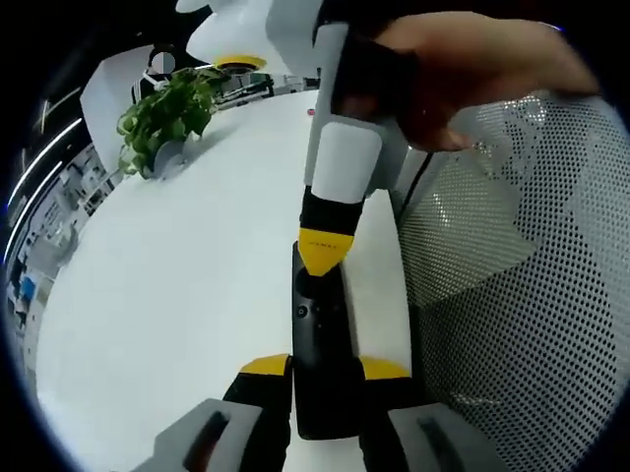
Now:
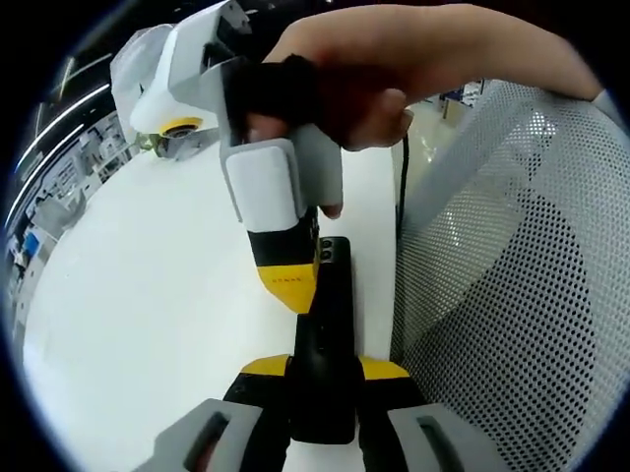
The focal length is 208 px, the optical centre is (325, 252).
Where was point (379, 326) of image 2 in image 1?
[395, 300]
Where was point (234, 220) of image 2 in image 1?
[237, 226]
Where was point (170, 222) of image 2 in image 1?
[171, 238]
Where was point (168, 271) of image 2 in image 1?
[179, 285]
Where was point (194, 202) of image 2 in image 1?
[191, 215]
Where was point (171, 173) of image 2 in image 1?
[161, 192]
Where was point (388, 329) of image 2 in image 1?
[404, 302]
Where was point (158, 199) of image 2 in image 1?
[154, 218]
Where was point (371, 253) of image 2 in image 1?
[374, 236]
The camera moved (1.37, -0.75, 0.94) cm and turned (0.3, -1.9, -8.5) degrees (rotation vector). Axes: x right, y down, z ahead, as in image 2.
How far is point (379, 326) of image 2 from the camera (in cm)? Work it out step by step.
Same point in image 1: (395, 300)
Lens distortion: small
With the camera's turn undone = (395, 300) rotated by (-0.3, 1.9, 8.5) degrees = (395, 312)
Disparity in x = 395 − 379 = 16 px
Pixels from centre = 395 − 325 = 70 px
Depth = (focal length × move right − pixels from centre × move ahead) ÷ disparity = (208 × 1.37 − 70 × 0.94) ÷ 16 = (284.96 − 65.8) ÷ 16 = 219.16 ÷ 16 = 13.7 cm
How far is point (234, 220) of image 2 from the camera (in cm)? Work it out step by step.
Same point in image 1: (237, 226)
Lens distortion: too large to triangulate
Depth ≈ 21.7 cm
